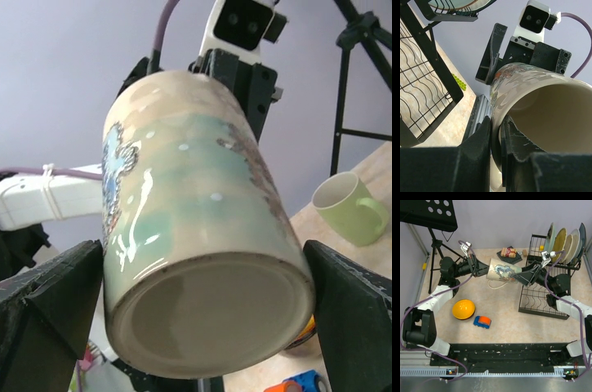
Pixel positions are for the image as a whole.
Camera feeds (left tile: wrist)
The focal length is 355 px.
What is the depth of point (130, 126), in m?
0.16
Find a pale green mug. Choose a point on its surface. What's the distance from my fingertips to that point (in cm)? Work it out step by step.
Where the fingertips would meet: at (200, 247), depth ≈ 14.9 cm
Pale green mug: at (349, 208), depth ≈ 51.6 cm
Forward = object depth − fingertip depth = 51.6 − 14.9 = 36.7 cm
Right of the fingertips ≈ 20.9 cm
Down from the fingertips ≈ -0.5 cm
Total distance = √(forward² + right² + down²) = √(36.7² + 20.9² + (-0.5)²) = 42.2 cm
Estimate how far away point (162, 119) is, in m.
0.16
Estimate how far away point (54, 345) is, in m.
0.10
